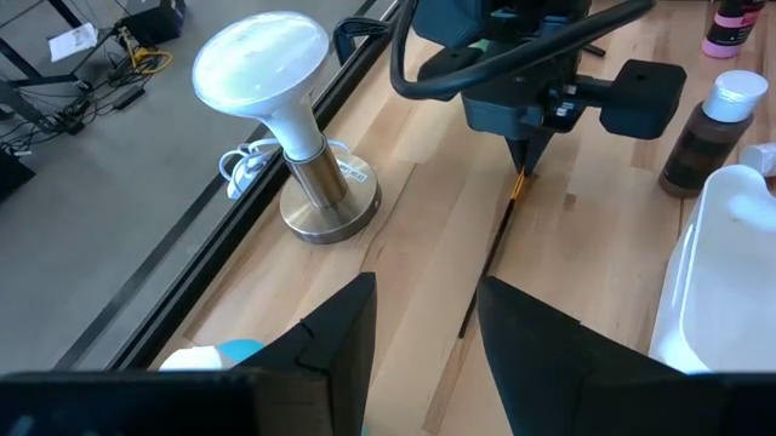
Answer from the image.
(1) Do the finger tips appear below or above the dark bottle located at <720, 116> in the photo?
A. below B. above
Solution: A
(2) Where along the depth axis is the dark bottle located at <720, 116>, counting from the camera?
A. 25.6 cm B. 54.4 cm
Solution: A
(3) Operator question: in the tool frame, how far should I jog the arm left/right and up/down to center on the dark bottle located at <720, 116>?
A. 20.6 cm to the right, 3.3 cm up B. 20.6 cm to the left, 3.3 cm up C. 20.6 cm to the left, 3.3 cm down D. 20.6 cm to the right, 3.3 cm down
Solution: A
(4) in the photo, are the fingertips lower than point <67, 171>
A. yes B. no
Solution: A
